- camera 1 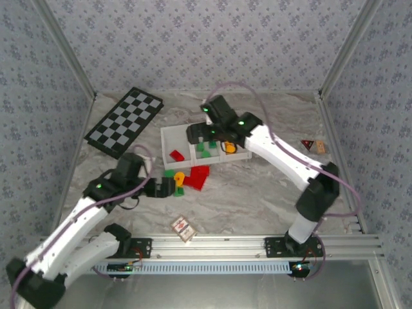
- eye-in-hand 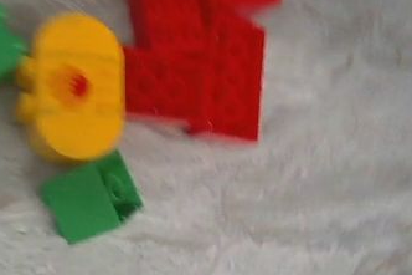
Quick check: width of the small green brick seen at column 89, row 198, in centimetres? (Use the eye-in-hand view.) 4.2 cm
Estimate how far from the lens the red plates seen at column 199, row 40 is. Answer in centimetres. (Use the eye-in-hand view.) 25.0 cm
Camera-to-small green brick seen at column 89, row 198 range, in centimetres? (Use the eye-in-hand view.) 21.3 cm
